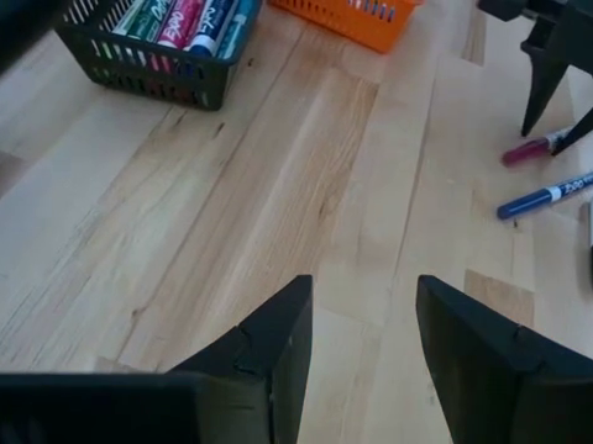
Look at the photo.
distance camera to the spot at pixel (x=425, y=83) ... 13.2 inches
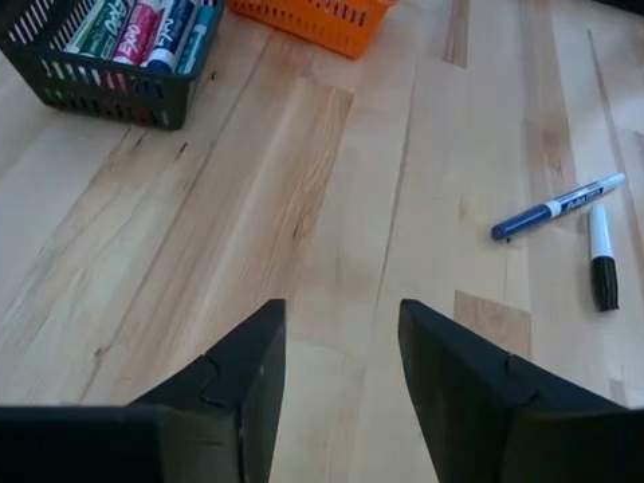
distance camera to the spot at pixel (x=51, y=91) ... 9.8 inches
